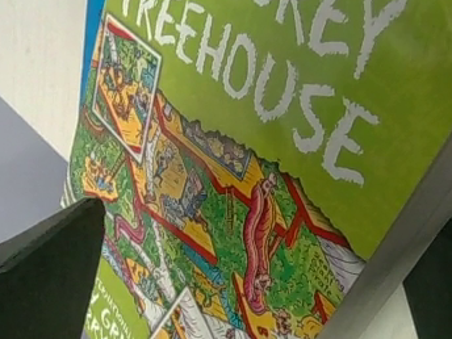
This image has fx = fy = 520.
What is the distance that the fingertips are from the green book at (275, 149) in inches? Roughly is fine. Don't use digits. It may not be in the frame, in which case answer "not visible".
Two inches.
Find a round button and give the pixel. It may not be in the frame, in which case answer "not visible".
not visible
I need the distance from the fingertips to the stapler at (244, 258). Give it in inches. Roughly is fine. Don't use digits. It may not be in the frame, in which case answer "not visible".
not visible
